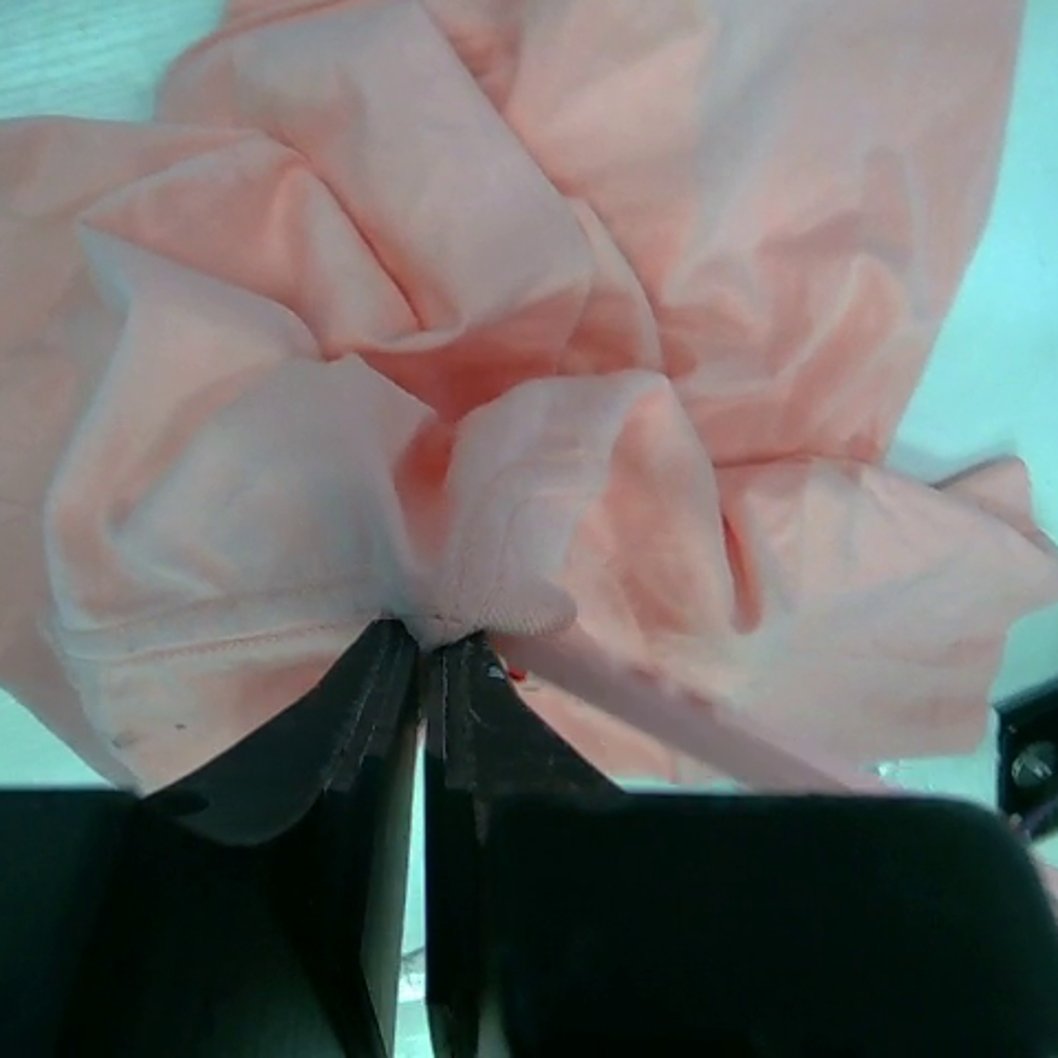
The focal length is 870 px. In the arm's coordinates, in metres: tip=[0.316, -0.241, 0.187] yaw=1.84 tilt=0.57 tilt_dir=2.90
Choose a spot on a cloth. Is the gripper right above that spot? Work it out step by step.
Cloth: at (512, 318)
Where the gripper would land: (303, 422)
Error right in the image ~ 0.058 m
Error up in the image ~ 0.037 m
Image right, in the arm's axes = (cos(yaw), sin(yaw)) = (cos(1.84), sin(1.84)) = (-0.266, 0.964)
Image up, in the arm's axes = (-sin(yaw), cos(yaw)) = (-0.964, -0.266)
Move = error right * image right + error up * image up = 0.058 * (-0.266, 0.964) + 0.037 * (-0.964, -0.266) = (-0.051, 0.046) m
New position = tip + move = (0.316, -0.241) + (-0.051, 0.046) = (0.265, -0.195) m
Distance to move = sqrt((-0.051)**2 + 0.046**2) = 0.069 m
Lined up (within 0.02 m)? 0.069 >= 0.02, so no
